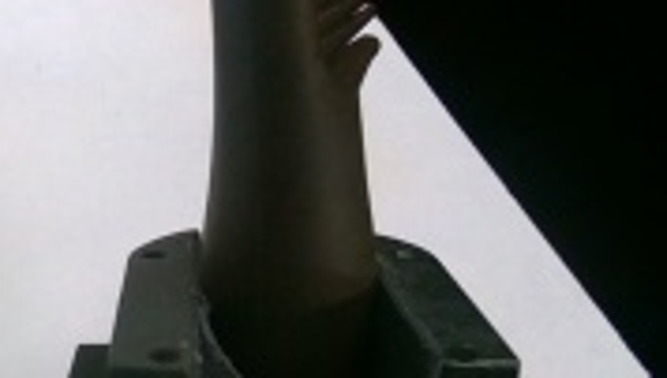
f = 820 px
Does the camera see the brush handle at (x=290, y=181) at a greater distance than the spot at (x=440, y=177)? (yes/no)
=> No
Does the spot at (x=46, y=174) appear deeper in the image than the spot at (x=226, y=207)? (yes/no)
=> Yes
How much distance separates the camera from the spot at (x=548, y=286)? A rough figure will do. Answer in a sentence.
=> Seen from the camera, the spot at (x=548, y=286) lies at a depth of 17 in.
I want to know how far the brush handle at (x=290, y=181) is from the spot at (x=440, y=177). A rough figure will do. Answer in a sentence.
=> Measured point to point, the brush handle at (x=290, y=181) and the spot at (x=440, y=177) are 14 in apart.
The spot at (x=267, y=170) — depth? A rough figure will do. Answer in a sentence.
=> In this image, the depth of the spot at (x=267, y=170) is roughly 3 in.
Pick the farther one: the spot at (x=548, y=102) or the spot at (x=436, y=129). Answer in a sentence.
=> Comparing how far the spot at (x=548, y=102) and the spot at (x=436, y=129) are from the camera, the farther is the spot at (x=548, y=102).
